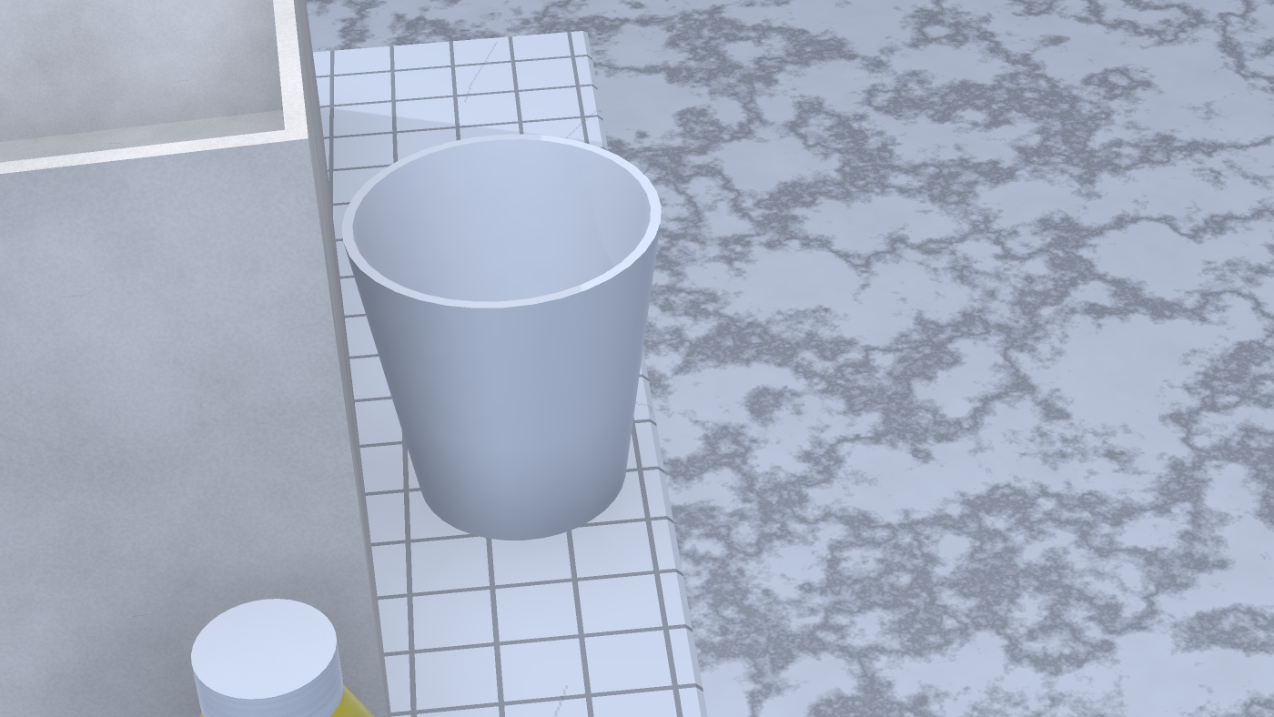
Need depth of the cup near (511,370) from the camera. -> ~64cm
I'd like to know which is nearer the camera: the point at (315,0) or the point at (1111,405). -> the point at (1111,405)
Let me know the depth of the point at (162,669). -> ~52cm
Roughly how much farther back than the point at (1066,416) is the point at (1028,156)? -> ~36cm
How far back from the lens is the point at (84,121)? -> ~88cm
